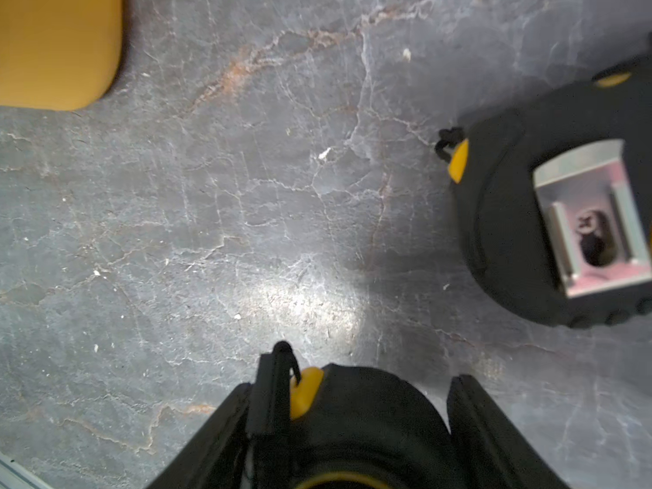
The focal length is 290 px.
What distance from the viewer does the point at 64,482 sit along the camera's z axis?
0.281m

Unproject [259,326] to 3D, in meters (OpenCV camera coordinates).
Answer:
(-0.034, 0.040, 0.161)

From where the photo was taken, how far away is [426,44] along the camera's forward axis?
0.104m

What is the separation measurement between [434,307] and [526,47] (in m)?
0.094

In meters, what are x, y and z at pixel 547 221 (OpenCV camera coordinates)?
(0.056, -0.005, 0.069)

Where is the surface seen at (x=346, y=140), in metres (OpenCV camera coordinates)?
(0.009, -0.041, 0.123)

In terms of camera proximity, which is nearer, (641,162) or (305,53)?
(641,162)

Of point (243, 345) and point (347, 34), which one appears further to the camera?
point (243, 345)

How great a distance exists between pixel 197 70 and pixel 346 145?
0.273 feet

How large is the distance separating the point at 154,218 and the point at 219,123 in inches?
2.69

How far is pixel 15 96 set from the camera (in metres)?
0.136

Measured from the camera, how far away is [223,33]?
0.446ft

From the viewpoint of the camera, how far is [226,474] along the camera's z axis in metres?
0.077

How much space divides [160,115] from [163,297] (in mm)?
96

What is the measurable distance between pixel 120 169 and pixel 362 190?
145 mm

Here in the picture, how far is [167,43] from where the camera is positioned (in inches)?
5.88

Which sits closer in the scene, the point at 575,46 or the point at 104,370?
the point at 575,46

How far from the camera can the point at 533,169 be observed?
69 mm

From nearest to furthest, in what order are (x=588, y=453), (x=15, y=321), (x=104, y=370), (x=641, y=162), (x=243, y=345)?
(x=641, y=162)
(x=588, y=453)
(x=243, y=345)
(x=104, y=370)
(x=15, y=321)

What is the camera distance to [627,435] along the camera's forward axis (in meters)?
0.101

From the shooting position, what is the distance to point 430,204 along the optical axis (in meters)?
0.114

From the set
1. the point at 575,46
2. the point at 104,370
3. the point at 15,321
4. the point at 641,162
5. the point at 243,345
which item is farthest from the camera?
the point at 15,321

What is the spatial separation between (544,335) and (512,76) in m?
0.090
